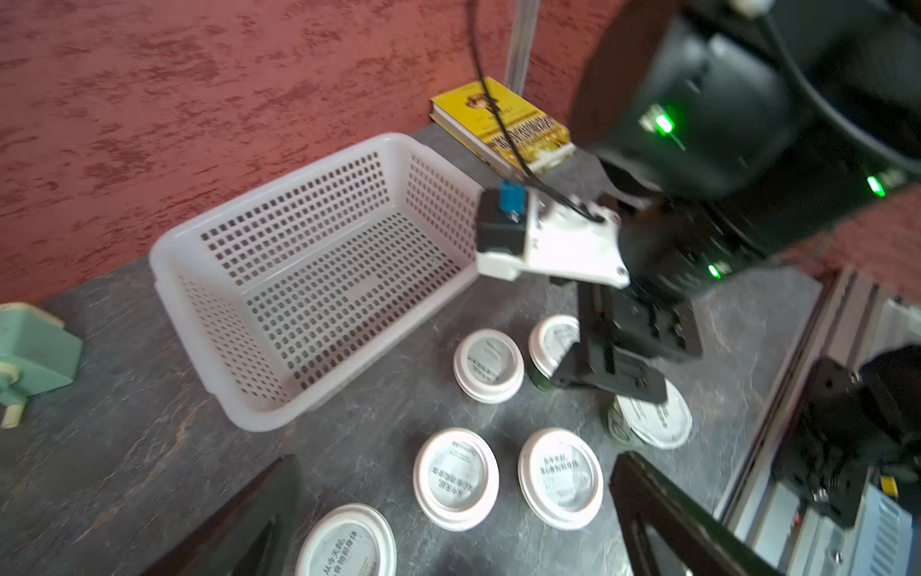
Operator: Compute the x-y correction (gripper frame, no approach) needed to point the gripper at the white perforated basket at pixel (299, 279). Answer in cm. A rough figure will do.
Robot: Left 22cm and down 11cm.
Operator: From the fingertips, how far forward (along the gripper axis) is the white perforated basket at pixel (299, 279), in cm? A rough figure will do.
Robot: 35cm.
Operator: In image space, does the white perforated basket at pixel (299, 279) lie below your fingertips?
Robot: No.
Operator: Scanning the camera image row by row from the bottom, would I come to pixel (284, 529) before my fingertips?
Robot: Yes.
